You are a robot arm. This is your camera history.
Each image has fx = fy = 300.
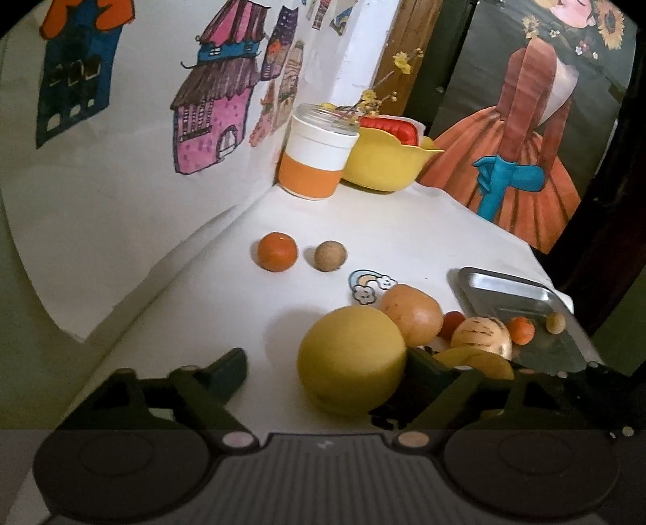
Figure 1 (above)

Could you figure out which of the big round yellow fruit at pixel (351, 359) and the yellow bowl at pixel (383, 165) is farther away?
yellow bowl
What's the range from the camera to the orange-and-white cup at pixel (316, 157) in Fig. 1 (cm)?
32.3
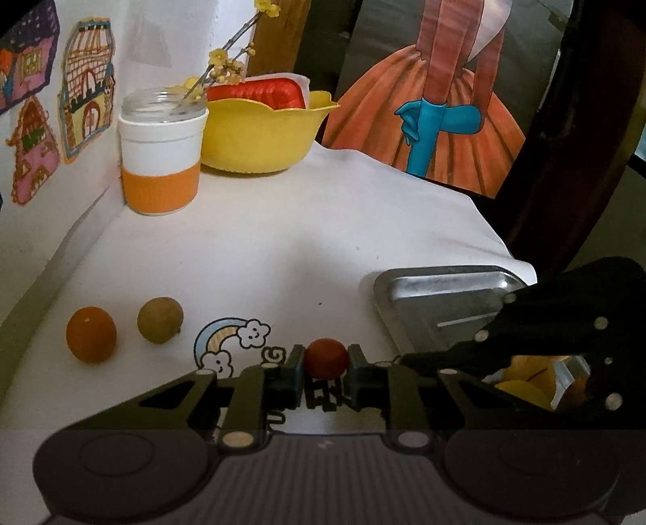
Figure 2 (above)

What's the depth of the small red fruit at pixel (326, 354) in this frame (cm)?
15.7
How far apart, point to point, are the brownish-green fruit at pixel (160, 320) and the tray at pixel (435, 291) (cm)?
21.8
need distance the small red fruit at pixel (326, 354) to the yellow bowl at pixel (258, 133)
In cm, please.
23.2
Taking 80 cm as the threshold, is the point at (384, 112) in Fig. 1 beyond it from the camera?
no
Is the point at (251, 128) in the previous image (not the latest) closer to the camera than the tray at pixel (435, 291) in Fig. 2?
yes
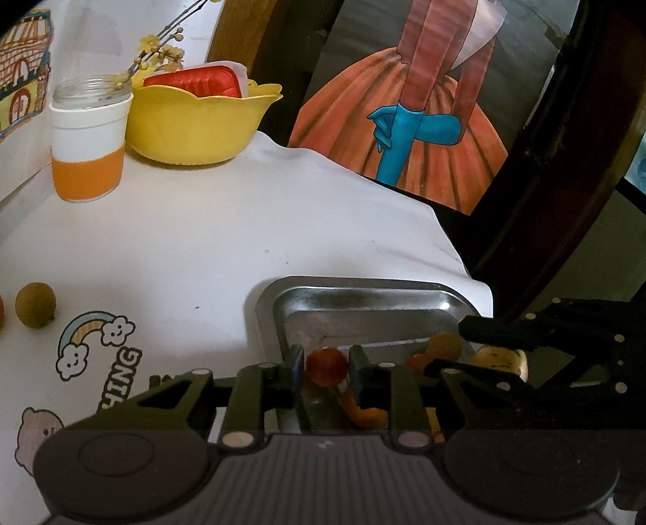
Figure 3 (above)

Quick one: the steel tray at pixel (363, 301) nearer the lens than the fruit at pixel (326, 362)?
no
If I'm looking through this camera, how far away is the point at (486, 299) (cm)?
30.2
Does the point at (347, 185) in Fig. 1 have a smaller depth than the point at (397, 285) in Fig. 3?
no
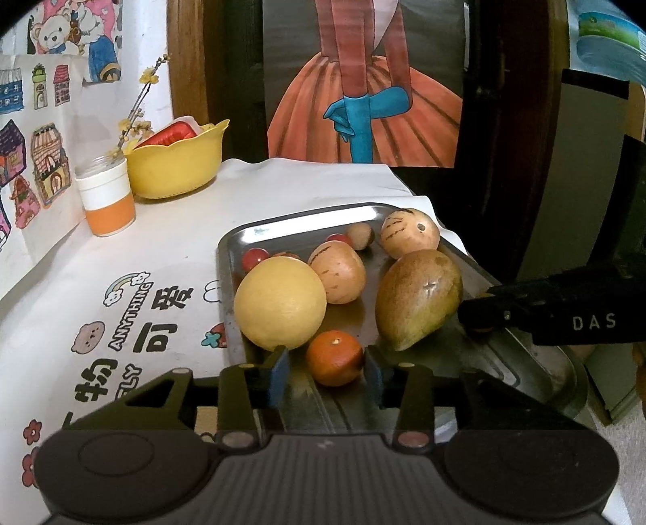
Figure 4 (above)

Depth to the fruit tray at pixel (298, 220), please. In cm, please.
31.9
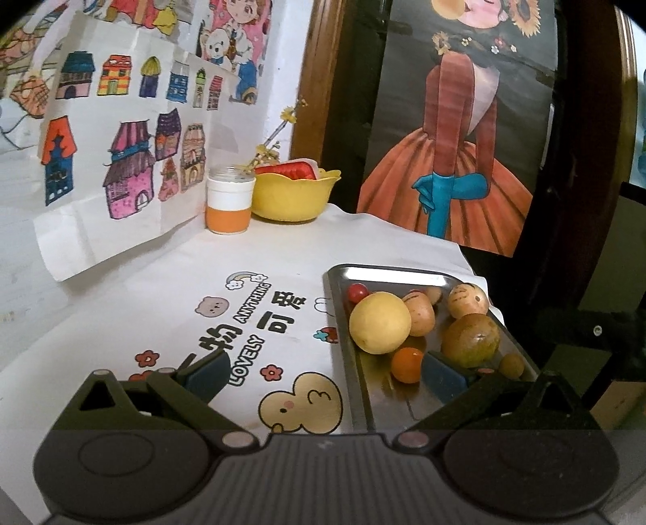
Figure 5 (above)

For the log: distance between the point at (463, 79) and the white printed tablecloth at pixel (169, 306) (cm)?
96.2
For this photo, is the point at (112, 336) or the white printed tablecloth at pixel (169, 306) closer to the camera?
point at (112, 336)
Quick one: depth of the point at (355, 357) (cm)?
25.0
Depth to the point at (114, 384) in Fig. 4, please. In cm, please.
15.6
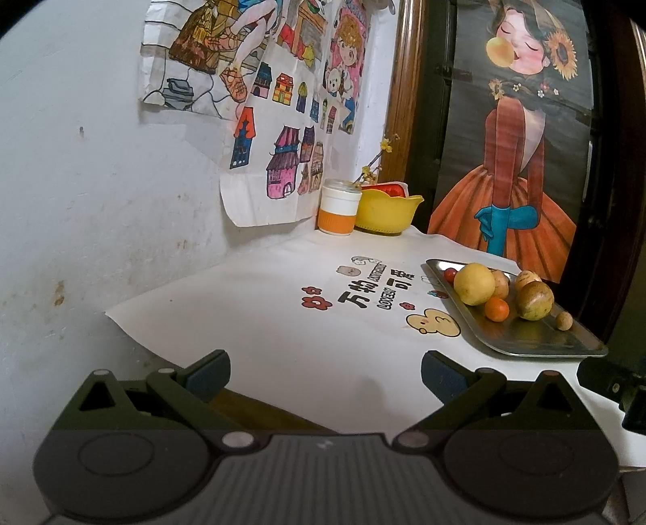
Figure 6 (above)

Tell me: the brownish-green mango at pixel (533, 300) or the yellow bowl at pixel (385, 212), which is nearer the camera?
brownish-green mango
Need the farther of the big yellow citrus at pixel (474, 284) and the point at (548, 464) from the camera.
big yellow citrus at pixel (474, 284)
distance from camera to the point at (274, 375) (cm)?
19.0
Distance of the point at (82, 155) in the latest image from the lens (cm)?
15.0
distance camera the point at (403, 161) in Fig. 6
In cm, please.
78.0
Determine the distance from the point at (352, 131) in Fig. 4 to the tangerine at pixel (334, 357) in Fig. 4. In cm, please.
77.3
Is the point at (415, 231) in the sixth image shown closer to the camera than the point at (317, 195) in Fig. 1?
no
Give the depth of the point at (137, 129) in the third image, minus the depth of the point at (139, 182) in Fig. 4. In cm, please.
-14.3
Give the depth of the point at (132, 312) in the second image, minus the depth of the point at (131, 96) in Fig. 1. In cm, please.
7.8
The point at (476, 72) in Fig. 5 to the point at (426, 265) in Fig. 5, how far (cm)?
70.6
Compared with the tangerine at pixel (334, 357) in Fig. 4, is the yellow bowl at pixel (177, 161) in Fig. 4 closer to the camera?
no
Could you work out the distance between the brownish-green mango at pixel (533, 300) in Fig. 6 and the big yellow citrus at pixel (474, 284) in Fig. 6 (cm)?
8.6
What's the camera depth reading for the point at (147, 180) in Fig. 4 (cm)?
37.8
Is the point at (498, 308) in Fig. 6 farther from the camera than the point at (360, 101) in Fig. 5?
no
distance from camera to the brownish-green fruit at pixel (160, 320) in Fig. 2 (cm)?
14.6
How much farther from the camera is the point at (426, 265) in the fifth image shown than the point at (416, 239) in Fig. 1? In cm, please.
13.1
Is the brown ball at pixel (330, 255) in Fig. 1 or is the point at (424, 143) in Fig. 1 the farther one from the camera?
point at (424, 143) in Fig. 1
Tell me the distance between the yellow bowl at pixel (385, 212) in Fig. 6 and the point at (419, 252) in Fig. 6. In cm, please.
12.2
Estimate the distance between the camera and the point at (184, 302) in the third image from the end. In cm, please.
22.8
